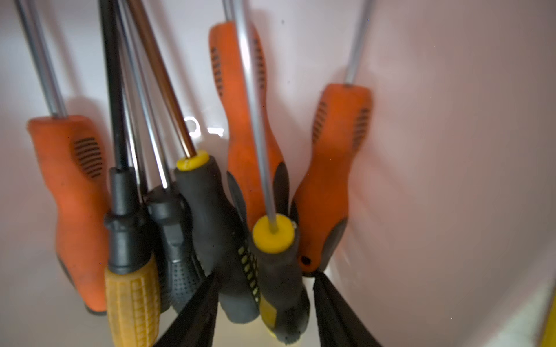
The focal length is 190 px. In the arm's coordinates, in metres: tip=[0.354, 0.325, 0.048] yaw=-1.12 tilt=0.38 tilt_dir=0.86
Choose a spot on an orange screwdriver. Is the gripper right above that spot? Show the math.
Orange screwdriver: at (66, 139)
Going straight down, the gripper lands at: (272, 284)
Error right in the image ≈ -0.084 m
Error up in the image ≈ 0.064 m
Image right, in the arm's axes = (cos(yaw), sin(yaw)) = (cos(-1.12), sin(-1.12)) = (0.436, -0.900)
Image up, in the arm's axes = (-sin(yaw), cos(yaw)) = (0.900, 0.436)
Move = error right × image right + error up × image up = -0.084 × (0.436, -0.900) + 0.064 × (0.900, 0.436) = (0.021, 0.104) m
New position = tip + move = (0.354, 0.325) + (0.021, 0.104) = (0.375, 0.429) m
Length of the move = √(0.021² + 0.104²) = 0.106 m
Lined up (within 0.02 m)? 0.106 ≥ 0.02, so no
